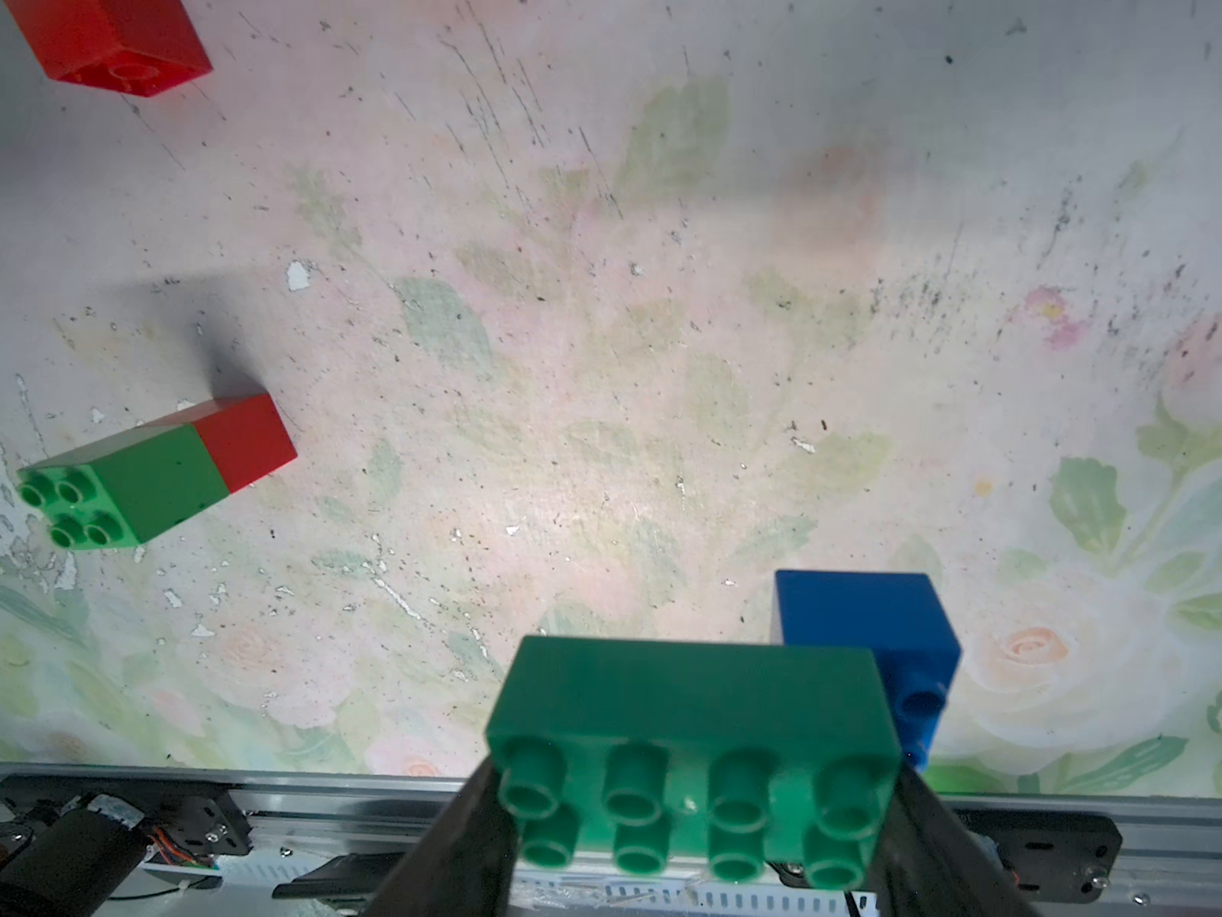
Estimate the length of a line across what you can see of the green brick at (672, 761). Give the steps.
Actual size ≈ 5.8 cm
Edge pixels: (492, 755), (898, 770)
Size in pixels = √((898 − 492)² + (770 − 755)²) = 406 px
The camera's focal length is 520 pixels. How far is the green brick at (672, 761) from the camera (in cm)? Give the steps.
Depth = focal length × actual size / size in pixels = 520 × 5.8 / 406 = 7.4 cm
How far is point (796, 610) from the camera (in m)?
0.097
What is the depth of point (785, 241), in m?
0.199
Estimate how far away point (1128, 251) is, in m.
0.190
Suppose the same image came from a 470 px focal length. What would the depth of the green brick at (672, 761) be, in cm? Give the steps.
Depth = focal length × actual size / size in pixels = 470 × 5.8 / 406 = 6.7 cm
